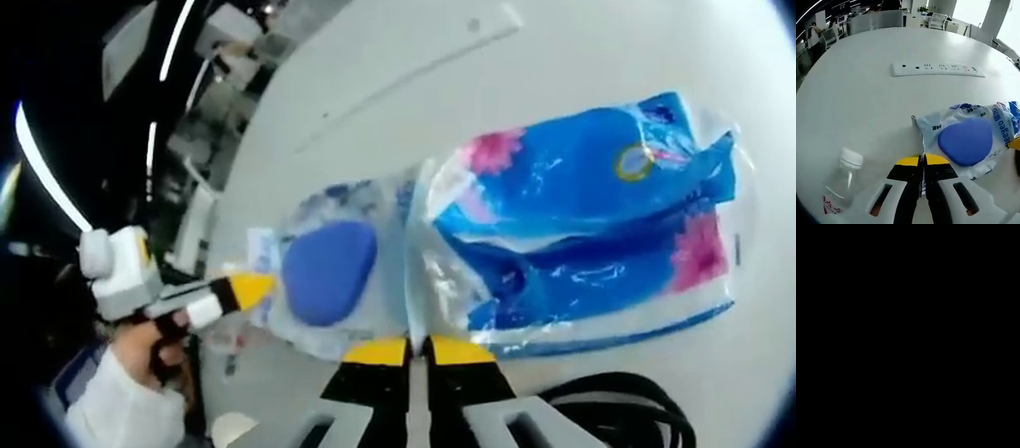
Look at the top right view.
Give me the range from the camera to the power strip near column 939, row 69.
About 229 mm
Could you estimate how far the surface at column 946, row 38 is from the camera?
About 414 mm
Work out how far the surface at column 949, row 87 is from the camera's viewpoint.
About 196 mm
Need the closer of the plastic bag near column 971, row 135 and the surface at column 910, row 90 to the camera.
The plastic bag near column 971, row 135
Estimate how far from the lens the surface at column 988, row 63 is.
About 308 mm
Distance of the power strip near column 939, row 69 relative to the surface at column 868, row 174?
About 266 mm
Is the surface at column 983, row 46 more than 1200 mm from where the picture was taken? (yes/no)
No
